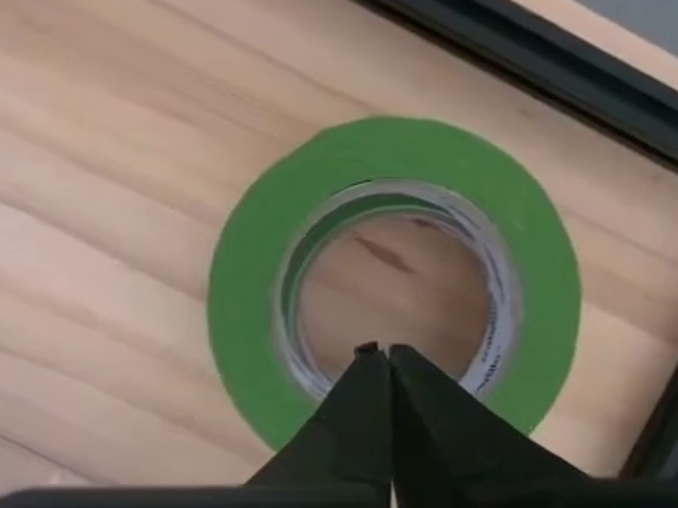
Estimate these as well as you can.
how far is it the green tape at column 393, row 284 to pixel column 230, row 172
[A] 0.14 metres
[B] 0.23 metres
[C] 0.08 metres
Answer:
[C]
What depth would a depth sensor at the camera report for the green tape at column 393, row 284?
[A] 0.23 metres
[B] 1.12 metres
[C] 0.39 metres
[D] 0.66 metres
Answer:
[A]
Give me the direct distance from pixel column 431, row 74 to pixel column 593, row 227.
[A] 0.04 metres
[B] 0.06 metres
[C] 0.09 metres
[D] 0.14 metres
Answer:
[C]
